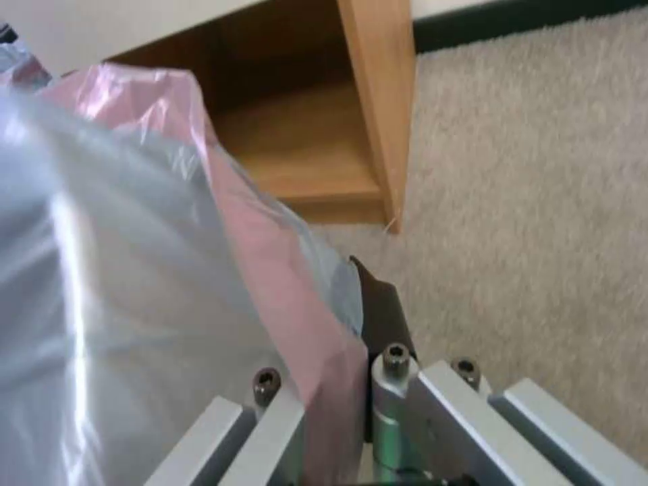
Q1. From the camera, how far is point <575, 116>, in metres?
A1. 0.466 metres.

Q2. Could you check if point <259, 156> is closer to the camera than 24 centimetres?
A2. No

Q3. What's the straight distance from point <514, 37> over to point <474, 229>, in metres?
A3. Around 0.317 metres, point to point.

